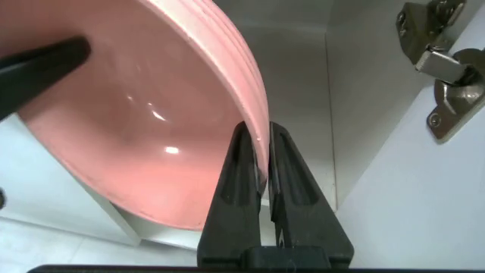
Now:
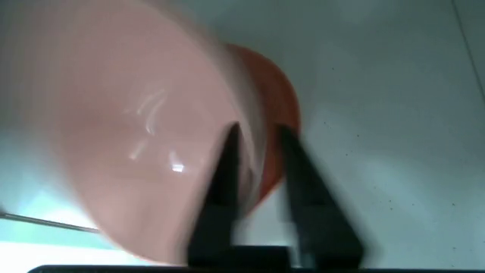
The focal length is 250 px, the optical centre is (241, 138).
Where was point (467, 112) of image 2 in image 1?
[324, 146]
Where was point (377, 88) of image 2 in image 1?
[287, 130]
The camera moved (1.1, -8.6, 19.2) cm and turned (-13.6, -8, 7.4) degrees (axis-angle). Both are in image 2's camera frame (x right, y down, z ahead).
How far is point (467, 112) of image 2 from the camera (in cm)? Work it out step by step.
Match in image 1: (324, 146)
Lens distortion: small
Corrected for the turn = (324, 146) rotated by (13.6, 8, -7.4) degrees = (364, 70)
Disparity in x = 364 - 467 = -103 px
Pixels from centre = 364 - 241 = 123 px
Depth = (focal length * move right - pixels from centre * move ahead) / disparity = (250 * 1.1 - 123 * 19.2) / (-103) = (275 - 2361.6) / (-103) = -2086.6 / (-103) = 20.3 cm
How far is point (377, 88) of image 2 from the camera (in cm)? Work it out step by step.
Match in image 1: (287, 130)
Lens distortion: small
Corrected for the turn = (287, 130) rotated by (13.6, 8, -7.4) degrees = (321, 59)
Disparity in x = 321 - 377 = -56 px
Pixels from centre = 321 - 241 = 80 px
Depth = (focal length * move right - pixels from centre * move ahead) / disparity = (250 * 1.1 - 80 * 19.2) / (-56) = (275 - 1536) / (-56) = -1261 / (-56) = 22.5 cm
